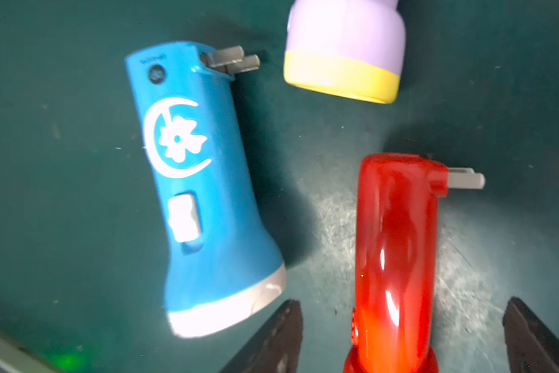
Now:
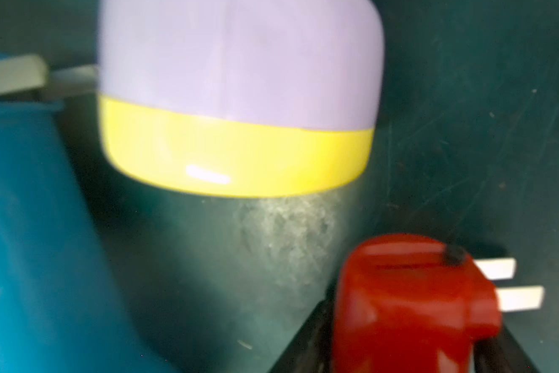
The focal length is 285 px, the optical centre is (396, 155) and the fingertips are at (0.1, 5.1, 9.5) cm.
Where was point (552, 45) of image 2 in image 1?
[507, 39]
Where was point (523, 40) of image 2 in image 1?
[489, 36]
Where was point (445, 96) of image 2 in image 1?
[443, 70]
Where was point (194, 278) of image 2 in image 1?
[289, 186]
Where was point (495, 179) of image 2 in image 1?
[475, 123]
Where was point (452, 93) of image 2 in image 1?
[447, 69]
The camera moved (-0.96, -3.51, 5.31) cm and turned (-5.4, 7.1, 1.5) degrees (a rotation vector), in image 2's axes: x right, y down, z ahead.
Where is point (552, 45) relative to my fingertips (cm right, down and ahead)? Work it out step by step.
Match in image 1: (507, 39)
Lens distortion: small
With the camera's turn undone = (507, 39) rotated by (5.4, -7.1, -1.5) degrees = (468, 9)
Disparity in x = 468 − 552 = -84 px
Pixels from centre = 468 − 396 = 72 px
Depth = (focal length × move right − pixels from centre × move ahead) / disparity = (285 × (-0.96) − 72 × 5.31) / (-84) = (-273.6 − 382.32) / (-84) = -655.92 / (-84) = 7.8 cm
Right of the camera ≈ 4.2 cm
Down from the camera ≈ -2.8 cm
From the fingertips = (right, down, depth) − fingertips = (4.2, -2.8, 7.8) − (0.1, 5.1, 9.5) = (4.1, -7.9, -1.7) cm
Is that point where the fingertips would close? no
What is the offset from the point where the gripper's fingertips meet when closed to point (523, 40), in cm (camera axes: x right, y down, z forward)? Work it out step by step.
Match in image 1: (489, 36)
Lens distortion: small
With the camera's turn undone = (489, 36) rotated by (5.4, -7.1, -1.5) degrees = (451, 6)
Disparity in x = 451 − 523 = -72 px
Pixels from centre = 451 − 396 = 55 px
Depth = (focal length × move right − pixels from centre × move ahead) / disparity = (285 × (-0.96) − 55 × 5.31) / (-72) = (-273.6 − 292.05) / (-72) = -565.65 / (-72) = 7.9 cm
Right of the camera ≈ 3.5 cm
Down from the camera ≈ -3.0 cm
From the fingertips = (right, down, depth) − fingertips = (3.5, -3.0, 7.9) − (0.1, 5.1, 9.5) = (3.4, -8.1, -1.6) cm
Is that point where the fingertips would close? no
